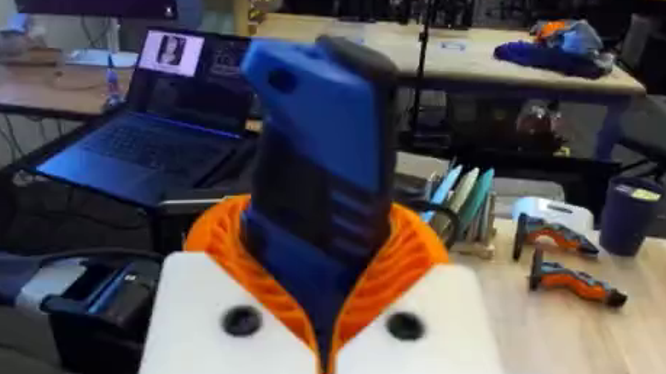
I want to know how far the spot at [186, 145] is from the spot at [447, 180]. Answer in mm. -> 524 millimeters or so.
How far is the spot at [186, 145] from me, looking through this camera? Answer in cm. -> 103 centimeters from the camera.
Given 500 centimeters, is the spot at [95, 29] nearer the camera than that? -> Yes
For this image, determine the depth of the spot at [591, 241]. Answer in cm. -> 85 centimeters.
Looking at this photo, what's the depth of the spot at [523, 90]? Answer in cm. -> The depth is 225 centimeters.
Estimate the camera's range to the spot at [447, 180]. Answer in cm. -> It's about 78 centimeters away.
